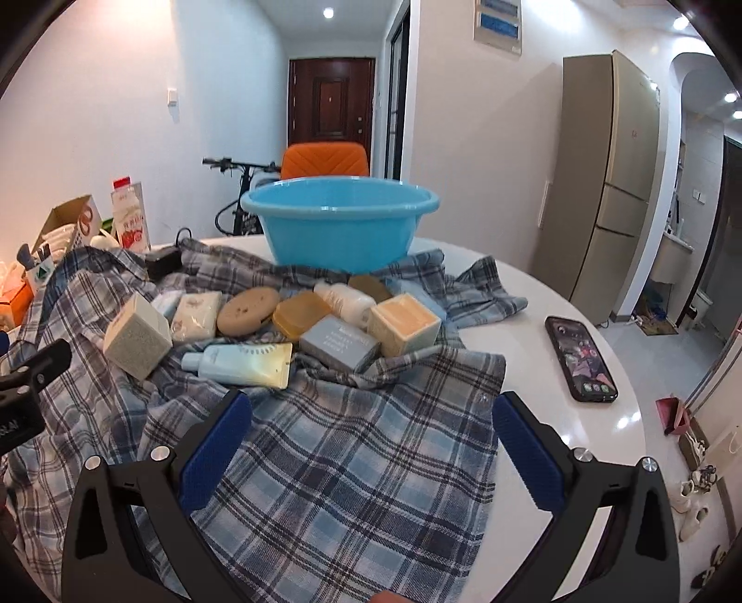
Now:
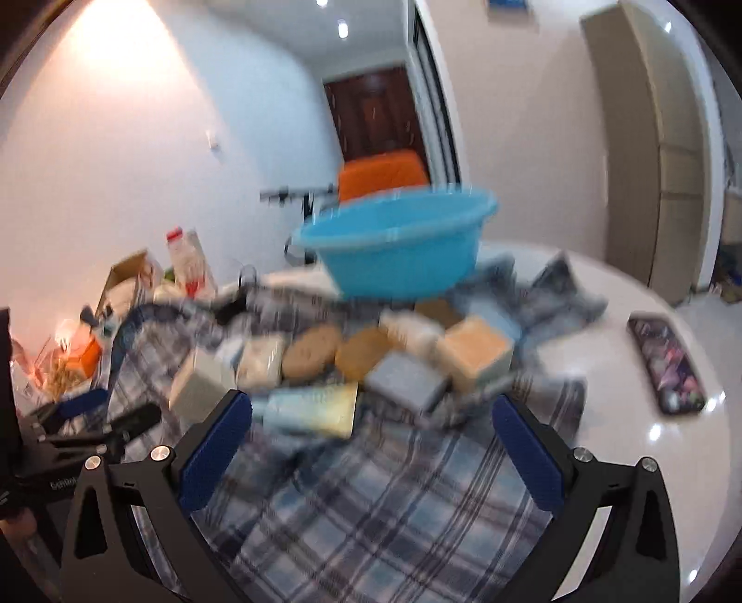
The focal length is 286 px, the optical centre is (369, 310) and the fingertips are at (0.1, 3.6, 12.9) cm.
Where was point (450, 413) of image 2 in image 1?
[382, 375]
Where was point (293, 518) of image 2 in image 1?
[232, 469]
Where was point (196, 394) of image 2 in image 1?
[132, 342]
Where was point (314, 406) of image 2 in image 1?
[249, 361]
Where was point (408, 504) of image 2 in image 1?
[345, 455]
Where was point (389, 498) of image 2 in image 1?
[325, 450]
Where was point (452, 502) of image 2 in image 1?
[386, 453]
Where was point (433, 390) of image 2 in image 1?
[365, 354]
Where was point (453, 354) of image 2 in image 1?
[385, 323]
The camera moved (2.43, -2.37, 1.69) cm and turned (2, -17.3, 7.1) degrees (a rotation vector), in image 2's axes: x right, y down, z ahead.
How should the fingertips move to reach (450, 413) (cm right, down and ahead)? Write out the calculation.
In image 1: (382, 375)
Lens distortion: too large to triangulate
Depth by eye ≈ 20.3 cm
Right of the camera ≈ 6.2 cm
Down from the camera ≈ 7.9 cm
From the fingertips = (right, down, depth) - fingertips = (6.2, 7.9, 20.3) - (0.1, 3.6, 12.9) = (6.1, 4.3, 7.4) cm
Is that point where the fingertips would close? no
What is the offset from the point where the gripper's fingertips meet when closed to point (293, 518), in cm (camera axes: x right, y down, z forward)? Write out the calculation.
In image 1: (232, 469)
Lens distortion: too large to triangulate
Depth by eye ≈ 15.7 cm
Right of the camera ≈ -5.4 cm
Down from the camera ≈ 14.8 cm
From the fingertips = (right, down, depth) - fingertips = (-5.4, 14.8, 15.7) - (0.1, 3.6, 12.9) = (-5.5, 11.2, 2.8) cm
Is that point where the fingertips would close? no
